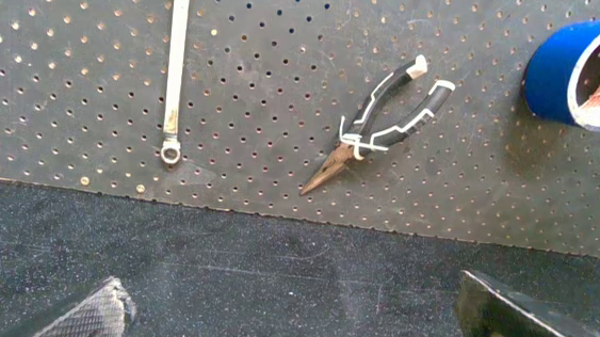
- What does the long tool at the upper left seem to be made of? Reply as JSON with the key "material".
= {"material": "metal"}
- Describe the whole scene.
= A few items, including hand tools and a blue cylindrical object, rest on a dark grey surface dotted with small holes. Below it is a darker, speckled surface with some scratches. Parts of what look like gripper fingers show at the bottom corners.
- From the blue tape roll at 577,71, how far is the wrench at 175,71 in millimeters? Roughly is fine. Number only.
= 330
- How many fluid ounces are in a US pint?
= There are 16 US fluid ounces in a US pint.
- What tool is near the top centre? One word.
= Pliers
